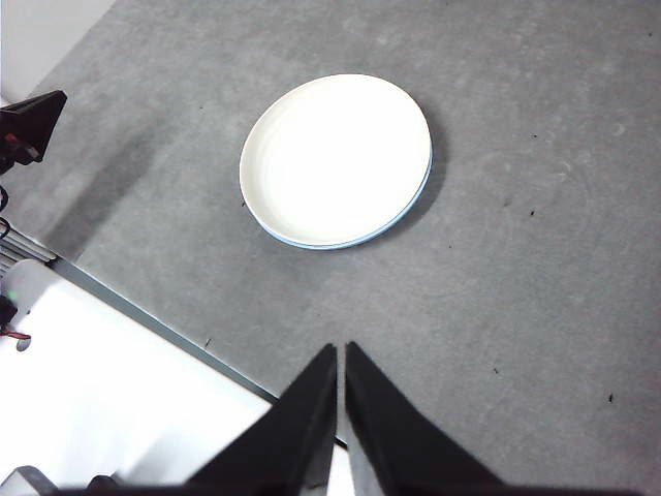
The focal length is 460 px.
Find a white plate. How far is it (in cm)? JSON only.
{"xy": [336, 157], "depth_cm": 50.5}
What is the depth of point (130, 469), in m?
0.421
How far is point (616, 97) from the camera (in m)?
0.456
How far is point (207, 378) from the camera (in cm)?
44.2
